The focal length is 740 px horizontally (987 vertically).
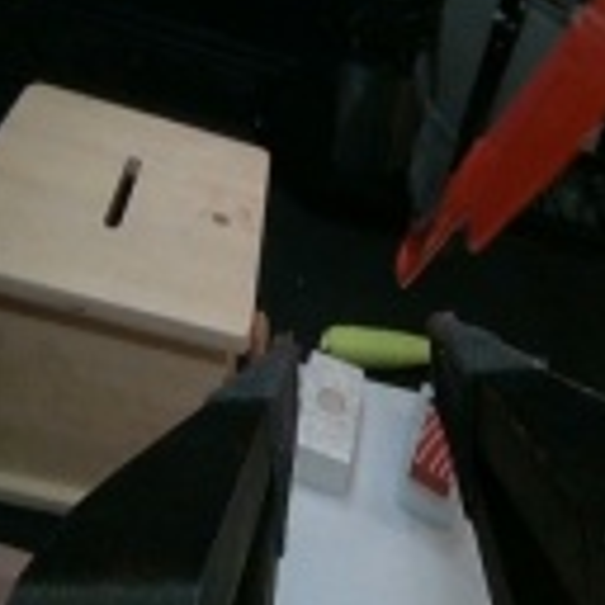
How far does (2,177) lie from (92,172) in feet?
0.14

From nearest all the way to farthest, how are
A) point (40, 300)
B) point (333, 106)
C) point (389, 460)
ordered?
point (40, 300), point (389, 460), point (333, 106)

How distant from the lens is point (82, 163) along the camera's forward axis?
39.9cm

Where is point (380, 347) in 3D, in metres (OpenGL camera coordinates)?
(0.055, -0.023, -0.516)

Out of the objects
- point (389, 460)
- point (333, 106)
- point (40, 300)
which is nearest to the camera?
point (40, 300)

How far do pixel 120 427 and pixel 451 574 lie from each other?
0.629 feet

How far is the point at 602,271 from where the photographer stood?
0.70 m

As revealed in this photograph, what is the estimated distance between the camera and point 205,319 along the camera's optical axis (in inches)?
13.55

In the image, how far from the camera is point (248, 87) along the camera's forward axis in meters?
0.76

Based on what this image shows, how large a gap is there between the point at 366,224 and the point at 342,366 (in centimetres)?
18.6

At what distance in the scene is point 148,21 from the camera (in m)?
0.80

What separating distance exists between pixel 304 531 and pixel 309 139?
324 mm

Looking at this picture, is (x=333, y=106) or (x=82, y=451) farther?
(x=333, y=106)

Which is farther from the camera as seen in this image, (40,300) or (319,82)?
(319,82)

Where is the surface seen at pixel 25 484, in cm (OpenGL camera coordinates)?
(-13.9, -6.8, -38.8)

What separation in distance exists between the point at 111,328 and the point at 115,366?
0.02 metres

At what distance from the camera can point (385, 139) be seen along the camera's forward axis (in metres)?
0.66

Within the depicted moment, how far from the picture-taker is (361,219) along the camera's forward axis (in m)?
0.65

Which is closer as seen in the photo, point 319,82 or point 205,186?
point 205,186

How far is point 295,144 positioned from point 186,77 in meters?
0.15

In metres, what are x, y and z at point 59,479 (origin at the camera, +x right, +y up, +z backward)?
(-0.123, -0.067, -0.388)

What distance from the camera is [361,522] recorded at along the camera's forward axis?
0.43m

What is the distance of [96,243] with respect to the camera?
35.9cm
